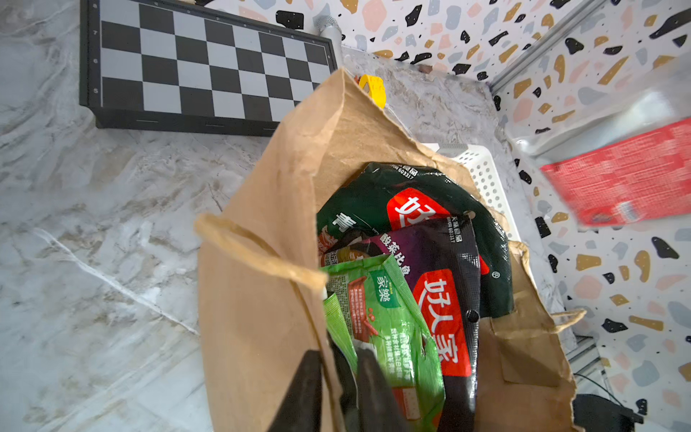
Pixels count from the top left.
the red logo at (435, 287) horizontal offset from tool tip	0.08 metres right.
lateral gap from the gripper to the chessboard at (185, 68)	0.21 metres left.
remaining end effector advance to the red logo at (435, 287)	0.10 metres.
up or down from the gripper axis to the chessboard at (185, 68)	Up.
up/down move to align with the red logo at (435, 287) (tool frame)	0.05 metres down.
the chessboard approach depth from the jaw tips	0.32 metres.
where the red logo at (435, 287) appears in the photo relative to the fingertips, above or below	Above.
